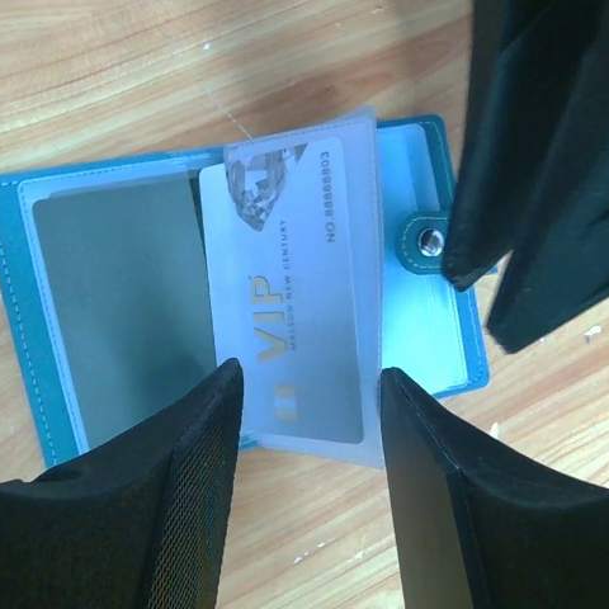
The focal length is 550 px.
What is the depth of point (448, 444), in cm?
9.2
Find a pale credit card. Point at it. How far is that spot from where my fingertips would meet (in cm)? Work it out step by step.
Where the fingertips would meet: at (311, 378), depth ≈ 14.9 cm
Pale credit card: at (275, 193), depth ≈ 16.1 cm
Ahead = object depth - fingertip depth = 16.1 - 14.9 = 1.2 cm
Right of the fingertips ≈ -1.1 cm
Down from the fingertips ≈ -5.3 cm
Distance = √(ahead² + right² + down²) = √(1.2² + (-1.1)² + (-5.3)²) = 5.5 cm
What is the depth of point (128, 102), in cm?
17.9
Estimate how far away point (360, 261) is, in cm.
14.7
